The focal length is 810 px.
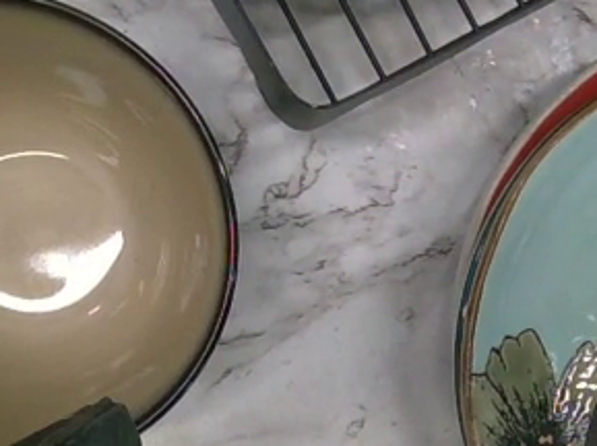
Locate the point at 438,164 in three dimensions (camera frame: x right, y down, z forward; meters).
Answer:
(0.051, -0.021, 0.292)

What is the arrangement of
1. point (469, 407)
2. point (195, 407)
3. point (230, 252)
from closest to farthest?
point (230, 252) → point (469, 407) → point (195, 407)

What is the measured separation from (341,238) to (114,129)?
0.086m

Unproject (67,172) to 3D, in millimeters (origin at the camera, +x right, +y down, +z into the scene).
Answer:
(-71, -15, 266)

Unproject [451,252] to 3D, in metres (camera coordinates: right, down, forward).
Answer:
(0.056, 0.011, 0.292)

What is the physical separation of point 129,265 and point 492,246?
0.115 m

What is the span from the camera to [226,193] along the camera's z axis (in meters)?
0.217

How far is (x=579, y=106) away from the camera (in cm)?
25.8

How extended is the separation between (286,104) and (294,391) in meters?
0.100

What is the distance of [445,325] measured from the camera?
0.291 meters

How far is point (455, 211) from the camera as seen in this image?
292 millimetres

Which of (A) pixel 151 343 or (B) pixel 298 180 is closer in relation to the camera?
(A) pixel 151 343

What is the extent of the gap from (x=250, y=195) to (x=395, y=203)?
51 millimetres

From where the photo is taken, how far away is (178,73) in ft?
0.936

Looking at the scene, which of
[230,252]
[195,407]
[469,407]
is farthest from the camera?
[195,407]

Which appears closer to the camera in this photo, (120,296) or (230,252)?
(230,252)

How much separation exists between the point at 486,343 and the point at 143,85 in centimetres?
12.6

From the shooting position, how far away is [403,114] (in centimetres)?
29.2

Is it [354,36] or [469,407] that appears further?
[354,36]

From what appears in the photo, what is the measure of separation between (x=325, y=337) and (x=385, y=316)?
23mm

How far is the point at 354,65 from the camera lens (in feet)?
0.952

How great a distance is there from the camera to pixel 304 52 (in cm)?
28.8

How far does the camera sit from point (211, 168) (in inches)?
8.65
